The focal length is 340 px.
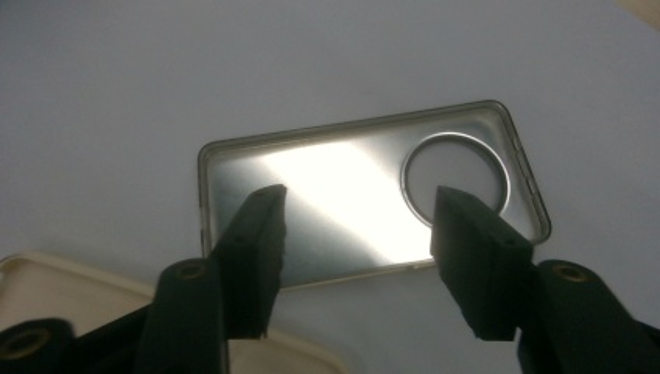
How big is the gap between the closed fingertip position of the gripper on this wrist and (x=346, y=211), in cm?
6.2

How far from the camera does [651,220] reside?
0.172 m

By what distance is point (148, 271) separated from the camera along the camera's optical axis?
16.3 cm

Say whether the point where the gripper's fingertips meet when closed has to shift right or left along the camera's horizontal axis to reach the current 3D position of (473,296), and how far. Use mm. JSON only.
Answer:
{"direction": "right", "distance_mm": 24}

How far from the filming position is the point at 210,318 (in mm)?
55

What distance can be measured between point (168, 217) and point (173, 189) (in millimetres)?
15

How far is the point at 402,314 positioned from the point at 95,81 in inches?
8.33

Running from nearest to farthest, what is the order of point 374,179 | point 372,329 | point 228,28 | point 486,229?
point 486,229 < point 372,329 < point 374,179 < point 228,28

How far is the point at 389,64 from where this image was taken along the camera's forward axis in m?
0.203

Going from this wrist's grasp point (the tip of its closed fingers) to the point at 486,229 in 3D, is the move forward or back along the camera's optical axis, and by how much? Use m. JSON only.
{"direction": "back", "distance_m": 0.037}

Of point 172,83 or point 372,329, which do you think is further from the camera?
point 172,83

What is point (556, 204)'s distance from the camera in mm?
175

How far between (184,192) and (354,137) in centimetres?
9.5

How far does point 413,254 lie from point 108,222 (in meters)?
0.154

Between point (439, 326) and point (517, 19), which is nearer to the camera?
point (439, 326)

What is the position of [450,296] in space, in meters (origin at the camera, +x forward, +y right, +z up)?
(0.161, 0.058, -0.053)

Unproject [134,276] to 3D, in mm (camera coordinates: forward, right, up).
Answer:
(162, -94, -43)

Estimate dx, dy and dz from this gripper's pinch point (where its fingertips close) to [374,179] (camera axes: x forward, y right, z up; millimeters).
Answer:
(67, 15, 10)

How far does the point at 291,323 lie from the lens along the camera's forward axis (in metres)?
0.157

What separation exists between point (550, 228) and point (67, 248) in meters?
0.240

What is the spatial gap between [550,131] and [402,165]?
0.087 m

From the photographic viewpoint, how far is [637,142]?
0.612 feet

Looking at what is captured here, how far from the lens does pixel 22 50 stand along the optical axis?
19.9 cm

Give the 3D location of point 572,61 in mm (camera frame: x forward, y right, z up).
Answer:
(204, 148, 76)

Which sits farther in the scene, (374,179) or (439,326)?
(374,179)

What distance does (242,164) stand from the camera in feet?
0.594

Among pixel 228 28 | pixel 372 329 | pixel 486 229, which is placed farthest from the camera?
pixel 228 28
